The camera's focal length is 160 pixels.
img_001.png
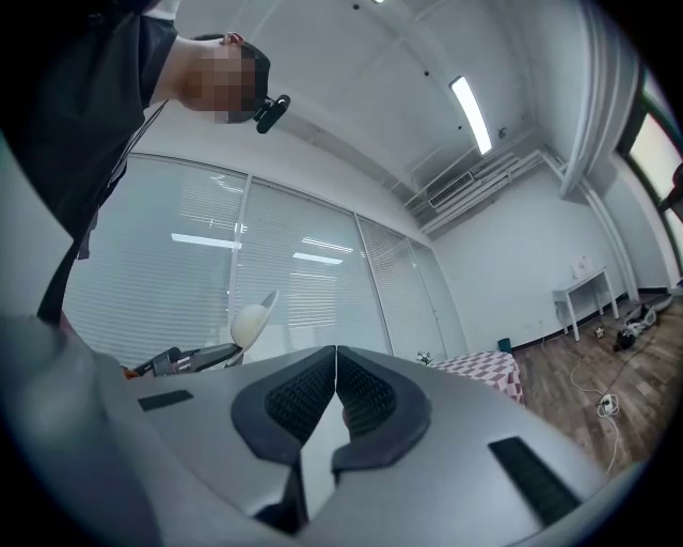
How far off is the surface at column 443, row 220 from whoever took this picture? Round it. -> 9 feet.
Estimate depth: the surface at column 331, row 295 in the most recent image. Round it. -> 4 feet.
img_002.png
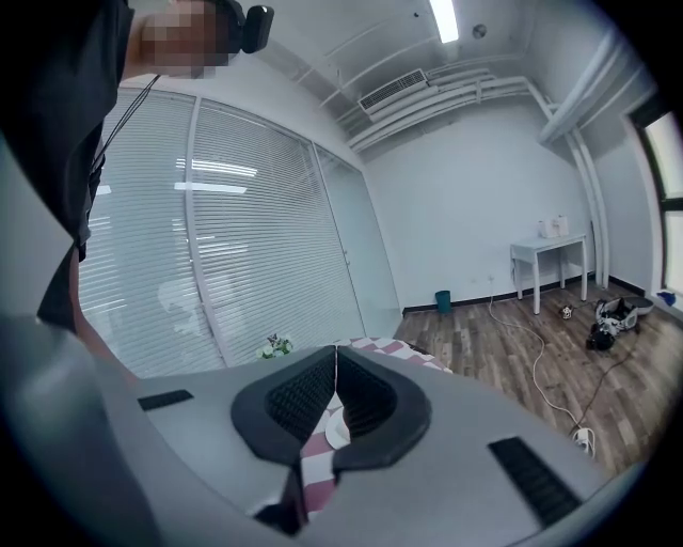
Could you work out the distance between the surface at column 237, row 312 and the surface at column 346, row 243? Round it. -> 4 feet.
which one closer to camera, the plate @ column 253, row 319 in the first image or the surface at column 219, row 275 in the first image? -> The plate @ column 253, row 319 in the first image.
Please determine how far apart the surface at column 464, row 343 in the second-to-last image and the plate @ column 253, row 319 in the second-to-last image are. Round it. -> 11 feet.
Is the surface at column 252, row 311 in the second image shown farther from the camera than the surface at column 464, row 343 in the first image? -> No.
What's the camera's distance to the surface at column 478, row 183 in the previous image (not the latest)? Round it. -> 7 feet.
